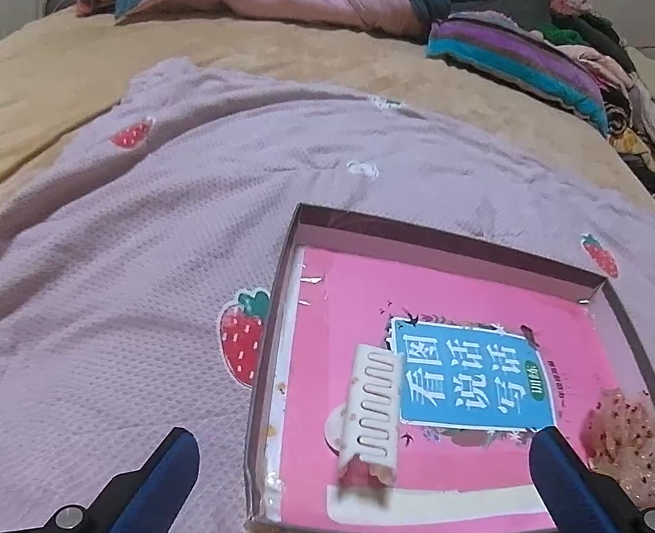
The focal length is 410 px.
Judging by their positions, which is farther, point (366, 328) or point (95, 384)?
point (366, 328)

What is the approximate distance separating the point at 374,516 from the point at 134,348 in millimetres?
171

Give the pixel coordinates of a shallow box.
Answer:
(290, 269)

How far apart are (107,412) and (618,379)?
0.395 metres

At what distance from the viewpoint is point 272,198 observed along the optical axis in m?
0.352

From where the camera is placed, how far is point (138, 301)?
0.825 feet

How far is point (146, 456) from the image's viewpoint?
18.4 cm

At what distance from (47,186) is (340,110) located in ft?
1.219

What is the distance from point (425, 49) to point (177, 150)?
1.010 meters

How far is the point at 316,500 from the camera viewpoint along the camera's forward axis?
0.186m

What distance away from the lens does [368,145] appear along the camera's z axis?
1.537 ft

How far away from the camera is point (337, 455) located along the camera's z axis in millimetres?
207

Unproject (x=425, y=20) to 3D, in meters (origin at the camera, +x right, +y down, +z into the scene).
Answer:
(0.277, -0.768, 1.070)

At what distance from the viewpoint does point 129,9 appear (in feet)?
2.992

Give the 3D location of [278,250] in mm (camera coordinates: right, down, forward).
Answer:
(-37, -13, 314)

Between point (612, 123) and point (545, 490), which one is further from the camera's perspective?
point (612, 123)

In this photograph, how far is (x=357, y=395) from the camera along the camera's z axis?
19.6cm

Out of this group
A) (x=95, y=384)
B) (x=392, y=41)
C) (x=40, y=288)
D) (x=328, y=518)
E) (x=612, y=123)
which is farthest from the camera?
(x=612, y=123)
